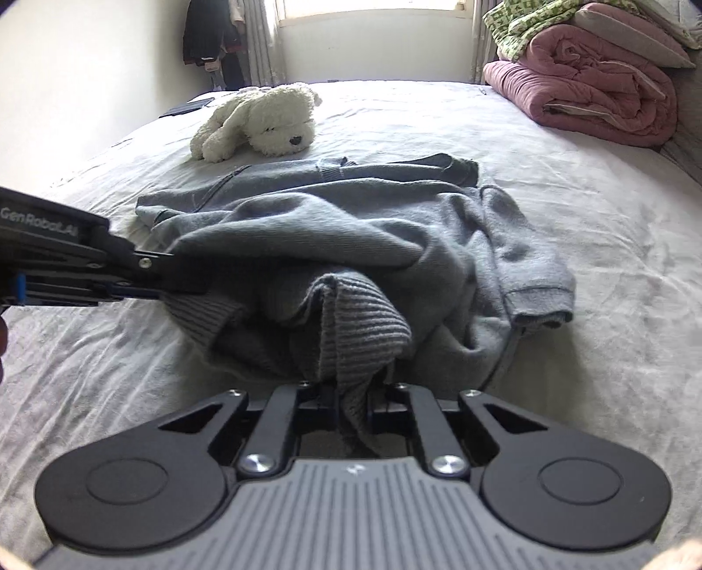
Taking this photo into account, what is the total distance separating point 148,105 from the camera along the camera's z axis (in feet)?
5.311

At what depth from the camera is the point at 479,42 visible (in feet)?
5.111

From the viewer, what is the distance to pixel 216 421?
70 millimetres

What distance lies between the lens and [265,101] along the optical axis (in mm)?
444

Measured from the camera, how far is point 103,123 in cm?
131.2

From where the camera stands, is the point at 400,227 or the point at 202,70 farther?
the point at 202,70

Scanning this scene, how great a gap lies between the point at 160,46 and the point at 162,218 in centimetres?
230.1

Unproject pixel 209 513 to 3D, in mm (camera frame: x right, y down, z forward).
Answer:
(-23, 36, 40)

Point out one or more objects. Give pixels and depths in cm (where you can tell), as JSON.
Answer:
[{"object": "white plush dog", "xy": [259, 125], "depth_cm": 46.7}, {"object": "bed", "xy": [592, 272], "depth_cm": 23.9}, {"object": "rolled pink quilt", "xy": [606, 97]}]

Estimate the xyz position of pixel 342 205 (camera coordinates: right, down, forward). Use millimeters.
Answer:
(-11, -88, 330)

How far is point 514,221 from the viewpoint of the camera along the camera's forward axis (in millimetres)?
269

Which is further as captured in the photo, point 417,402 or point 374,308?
point 374,308

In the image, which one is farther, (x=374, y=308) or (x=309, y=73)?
(x=309, y=73)

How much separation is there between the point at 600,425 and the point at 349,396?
0.156 metres

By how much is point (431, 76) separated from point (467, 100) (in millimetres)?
1456

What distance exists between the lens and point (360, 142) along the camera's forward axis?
19.92 inches

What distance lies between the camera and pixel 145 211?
35.5 cm

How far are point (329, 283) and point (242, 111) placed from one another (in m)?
0.475
